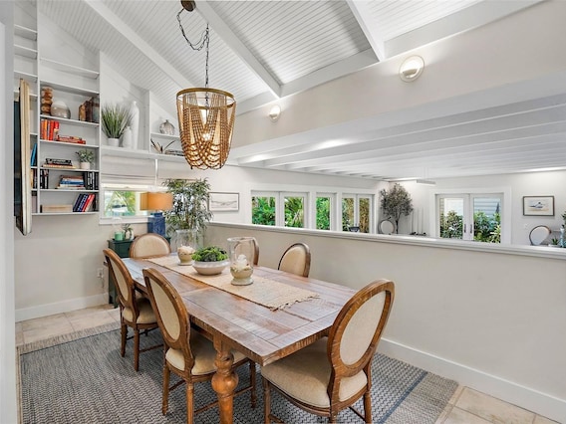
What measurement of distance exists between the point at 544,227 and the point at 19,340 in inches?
350

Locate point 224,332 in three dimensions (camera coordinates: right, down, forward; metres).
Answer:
(-0.28, 0.59, 1.55)

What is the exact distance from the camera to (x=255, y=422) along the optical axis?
1.96 meters

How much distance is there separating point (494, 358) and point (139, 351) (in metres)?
2.70

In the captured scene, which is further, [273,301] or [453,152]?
[453,152]

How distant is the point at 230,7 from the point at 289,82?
35.2 inches

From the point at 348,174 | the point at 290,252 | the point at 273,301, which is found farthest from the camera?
the point at 348,174

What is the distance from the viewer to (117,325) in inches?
142

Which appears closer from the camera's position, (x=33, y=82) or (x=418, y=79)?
(x=418, y=79)

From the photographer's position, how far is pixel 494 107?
2.82 meters

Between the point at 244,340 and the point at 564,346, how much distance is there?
202cm

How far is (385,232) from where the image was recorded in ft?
30.6

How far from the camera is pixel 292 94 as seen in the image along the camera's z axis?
11.2ft

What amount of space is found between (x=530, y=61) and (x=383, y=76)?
3.38 ft

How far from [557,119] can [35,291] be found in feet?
19.8

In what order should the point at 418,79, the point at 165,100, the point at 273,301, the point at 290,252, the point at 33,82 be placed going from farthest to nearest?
1. the point at 165,100
2. the point at 33,82
3. the point at 290,252
4. the point at 418,79
5. the point at 273,301

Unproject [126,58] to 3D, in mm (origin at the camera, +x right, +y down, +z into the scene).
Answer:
(-2017, -1986, 4122)

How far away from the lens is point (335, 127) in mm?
3123

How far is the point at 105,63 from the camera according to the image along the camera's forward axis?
4.21 metres

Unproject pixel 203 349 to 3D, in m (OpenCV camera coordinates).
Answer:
(-0.48, 0.84, 1.93)

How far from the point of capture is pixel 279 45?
3091 mm

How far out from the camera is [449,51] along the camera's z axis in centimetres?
224

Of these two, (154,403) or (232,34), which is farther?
(232,34)
